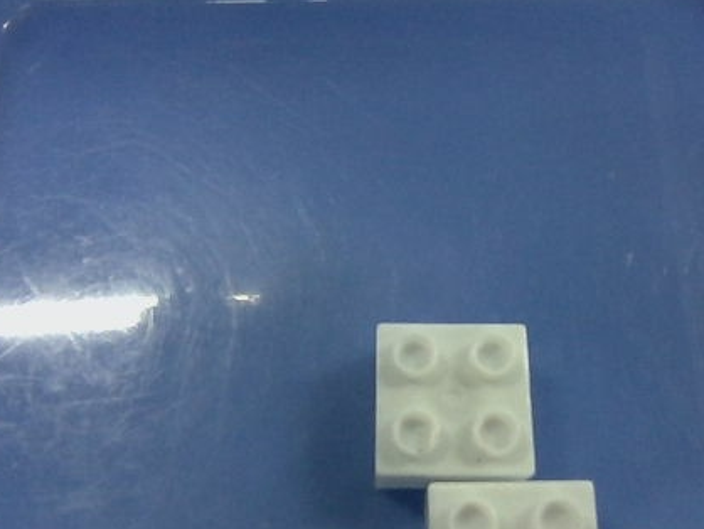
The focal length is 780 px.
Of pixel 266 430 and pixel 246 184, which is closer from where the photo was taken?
pixel 266 430

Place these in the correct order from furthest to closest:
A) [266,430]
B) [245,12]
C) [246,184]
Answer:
[245,12] → [246,184] → [266,430]

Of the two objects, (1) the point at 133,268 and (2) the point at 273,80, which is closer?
(1) the point at 133,268

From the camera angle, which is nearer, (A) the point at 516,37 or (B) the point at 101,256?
(B) the point at 101,256

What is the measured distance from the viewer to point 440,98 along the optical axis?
21.2 centimetres

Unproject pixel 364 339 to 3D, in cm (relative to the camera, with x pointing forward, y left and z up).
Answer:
(18.5, -0.3, -1.8)

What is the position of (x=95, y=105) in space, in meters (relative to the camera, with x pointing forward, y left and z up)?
(0.213, 0.067, 0.042)

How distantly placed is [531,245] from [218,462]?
0.09 metres

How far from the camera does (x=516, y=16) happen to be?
0.22 metres

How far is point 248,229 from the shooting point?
0.20 meters

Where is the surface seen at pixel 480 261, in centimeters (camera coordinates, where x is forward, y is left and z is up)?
(19.2, -3.2, 0.1)

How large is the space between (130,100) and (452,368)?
0.377 feet

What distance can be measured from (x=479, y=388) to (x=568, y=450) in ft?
0.10

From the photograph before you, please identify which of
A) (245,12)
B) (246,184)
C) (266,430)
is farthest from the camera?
(245,12)

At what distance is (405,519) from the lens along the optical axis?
0.17m

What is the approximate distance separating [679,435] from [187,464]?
4.37 inches

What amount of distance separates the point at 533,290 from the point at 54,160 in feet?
0.41

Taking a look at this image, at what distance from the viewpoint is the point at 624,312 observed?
0.18 metres

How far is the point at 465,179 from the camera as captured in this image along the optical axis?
0.660 ft

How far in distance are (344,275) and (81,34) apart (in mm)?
102

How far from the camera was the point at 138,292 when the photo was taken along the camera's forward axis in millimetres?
191

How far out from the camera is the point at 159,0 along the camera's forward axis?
0.744ft

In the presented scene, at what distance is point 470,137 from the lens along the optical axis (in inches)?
8.12
